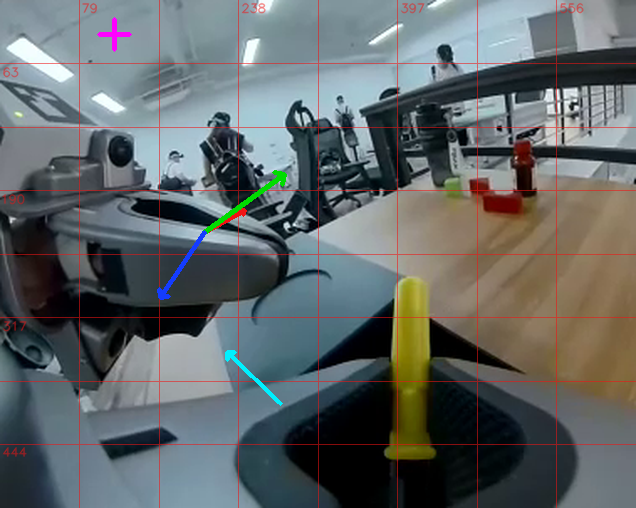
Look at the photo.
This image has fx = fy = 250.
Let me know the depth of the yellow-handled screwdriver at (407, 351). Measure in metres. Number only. 0.1
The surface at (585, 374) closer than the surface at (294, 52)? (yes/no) yes
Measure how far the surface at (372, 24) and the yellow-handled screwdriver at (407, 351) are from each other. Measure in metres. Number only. 7.0
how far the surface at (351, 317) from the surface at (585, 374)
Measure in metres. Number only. 0.2
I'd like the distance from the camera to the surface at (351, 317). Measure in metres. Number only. 0.2
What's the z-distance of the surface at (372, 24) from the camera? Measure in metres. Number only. 4.6
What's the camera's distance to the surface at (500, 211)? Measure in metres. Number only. 0.3
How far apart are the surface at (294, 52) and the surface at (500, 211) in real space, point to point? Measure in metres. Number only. 6.8
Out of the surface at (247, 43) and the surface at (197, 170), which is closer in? surface at (247, 43)
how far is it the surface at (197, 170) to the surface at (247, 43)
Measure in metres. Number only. 2.9
